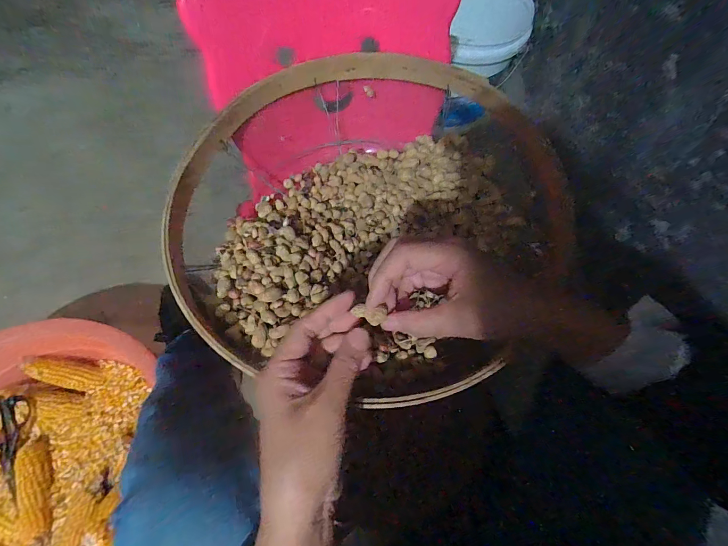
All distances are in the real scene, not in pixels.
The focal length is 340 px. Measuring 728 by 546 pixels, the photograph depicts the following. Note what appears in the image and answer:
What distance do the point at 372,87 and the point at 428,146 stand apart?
11.6cm

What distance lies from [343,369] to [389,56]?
42.3cm

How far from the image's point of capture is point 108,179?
3.253 ft

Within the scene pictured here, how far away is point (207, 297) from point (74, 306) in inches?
22.97

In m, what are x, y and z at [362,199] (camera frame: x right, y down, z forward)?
(-0.002, -0.103, 0.480)

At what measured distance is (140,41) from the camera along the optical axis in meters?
0.991

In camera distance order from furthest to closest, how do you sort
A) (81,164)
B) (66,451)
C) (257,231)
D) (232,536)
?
(81,164) > (66,451) > (257,231) > (232,536)

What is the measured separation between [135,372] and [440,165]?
0.641m

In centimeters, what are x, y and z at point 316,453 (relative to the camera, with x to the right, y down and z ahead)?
(-2.9, 11.0, 20.8)

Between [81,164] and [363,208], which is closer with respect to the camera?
[363,208]

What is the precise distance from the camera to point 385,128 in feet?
1.727

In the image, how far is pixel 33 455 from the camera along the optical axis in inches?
21.95

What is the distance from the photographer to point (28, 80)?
881 mm

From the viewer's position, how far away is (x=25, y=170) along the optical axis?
865 millimetres

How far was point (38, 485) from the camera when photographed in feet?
1.786

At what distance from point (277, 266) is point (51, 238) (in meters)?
0.860

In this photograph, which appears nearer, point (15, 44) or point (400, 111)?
point (400, 111)

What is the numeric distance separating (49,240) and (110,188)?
0.709 ft

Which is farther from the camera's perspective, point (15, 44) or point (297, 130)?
point (15, 44)

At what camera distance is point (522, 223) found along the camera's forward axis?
0.418 m

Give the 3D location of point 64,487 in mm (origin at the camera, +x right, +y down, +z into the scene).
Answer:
(-479, 343, 548)

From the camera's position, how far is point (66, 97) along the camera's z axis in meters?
0.925

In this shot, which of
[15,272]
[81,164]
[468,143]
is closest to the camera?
[468,143]
